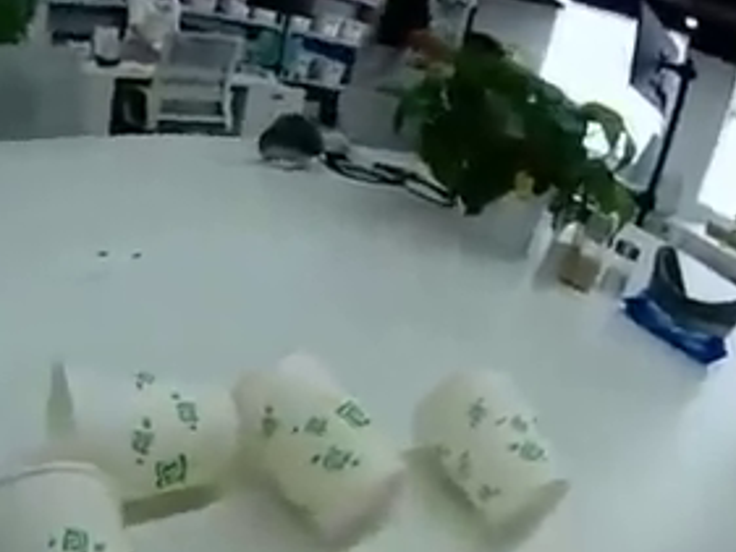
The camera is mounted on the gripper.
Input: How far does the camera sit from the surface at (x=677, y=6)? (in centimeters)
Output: Estimated at 446.2 cm.
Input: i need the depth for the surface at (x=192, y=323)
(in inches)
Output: The surface at (x=192, y=323) sits about 16.2 in away.
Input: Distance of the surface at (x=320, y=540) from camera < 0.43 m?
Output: Yes
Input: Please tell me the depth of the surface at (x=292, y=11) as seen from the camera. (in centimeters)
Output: The surface at (x=292, y=11) sits about 379.9 cm away.
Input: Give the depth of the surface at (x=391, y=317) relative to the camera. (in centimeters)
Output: About 51.4 cm from the camera.
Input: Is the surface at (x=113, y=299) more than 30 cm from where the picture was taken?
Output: Yes
